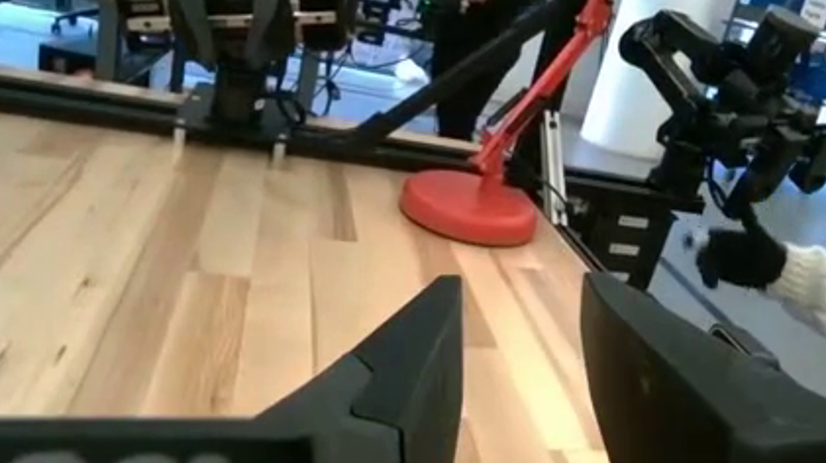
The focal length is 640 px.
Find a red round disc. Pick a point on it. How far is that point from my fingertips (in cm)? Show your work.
Where the fingertips would meet: at (530, 304), depth ≈ 11.0 cm
Red round disc: at (477, 212), depth ≈ 64.0 cm
Ahead = object depth - fingertip depth = 64.0 - 11.0 = 53.0 cm
Right of the fingertips ≈ -0.3 cm
Down from the fingertips ≈ 0.1 cm
Straight-line distance = √(ahead² + right² + down²) = √(53.0² + (-0.3)² + 0.1²) = 53.0 cm
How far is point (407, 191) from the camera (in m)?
0.66
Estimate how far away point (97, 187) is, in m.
0.55
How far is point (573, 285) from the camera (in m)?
0.59
